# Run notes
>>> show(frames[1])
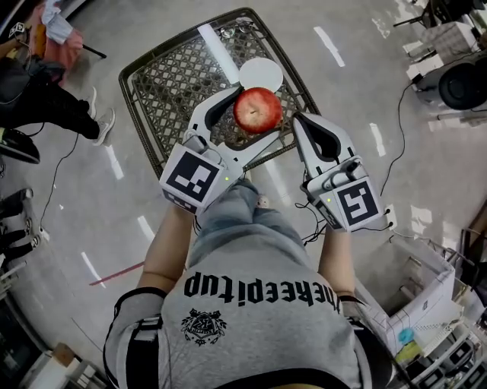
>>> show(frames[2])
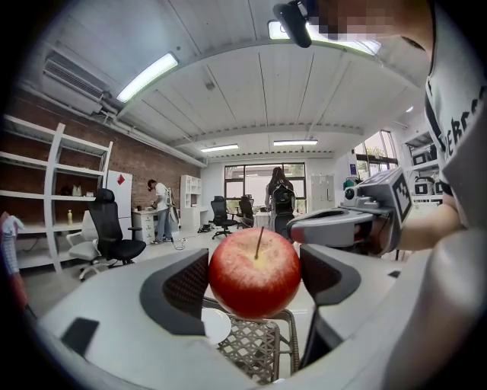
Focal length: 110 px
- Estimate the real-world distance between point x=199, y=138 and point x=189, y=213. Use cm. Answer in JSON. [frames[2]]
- {"result_cm": 220}
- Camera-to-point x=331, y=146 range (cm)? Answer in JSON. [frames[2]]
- {"result_cm": 332}
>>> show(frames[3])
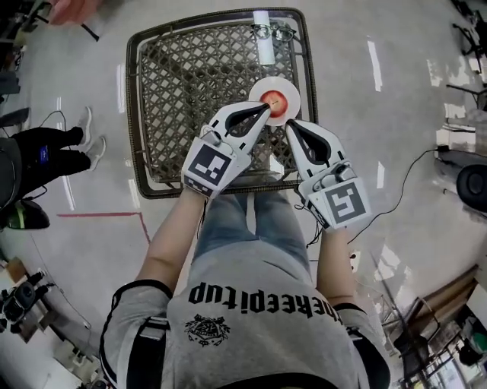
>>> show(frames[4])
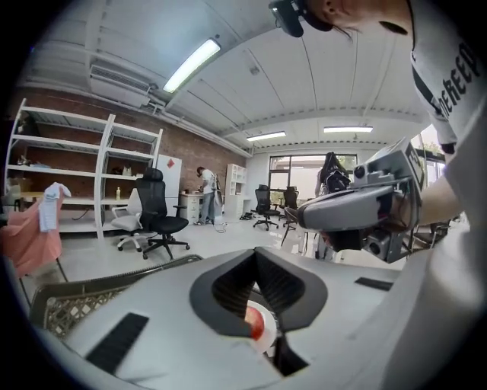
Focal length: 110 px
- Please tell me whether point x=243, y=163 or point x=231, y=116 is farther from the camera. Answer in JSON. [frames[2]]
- {"result": "point x=243, y=163"}
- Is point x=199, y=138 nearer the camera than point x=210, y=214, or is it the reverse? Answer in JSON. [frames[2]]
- {"result": "point x=199, y=138"}
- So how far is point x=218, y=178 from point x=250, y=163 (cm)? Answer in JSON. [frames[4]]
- {"result_cm": 164}
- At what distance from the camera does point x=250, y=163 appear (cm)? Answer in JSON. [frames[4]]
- {"result_cm": 469}
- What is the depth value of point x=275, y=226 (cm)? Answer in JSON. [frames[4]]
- {"result_cm": 289}
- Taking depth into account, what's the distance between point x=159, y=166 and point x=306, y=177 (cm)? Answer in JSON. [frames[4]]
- {"result_cm": 423}
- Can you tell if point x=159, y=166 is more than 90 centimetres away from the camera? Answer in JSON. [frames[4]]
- {"result": true}
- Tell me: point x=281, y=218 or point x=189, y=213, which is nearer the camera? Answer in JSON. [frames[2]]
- {"result": "point x=281, y=218"}
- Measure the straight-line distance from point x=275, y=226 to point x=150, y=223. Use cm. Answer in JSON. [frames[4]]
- {"result_cm": 264}
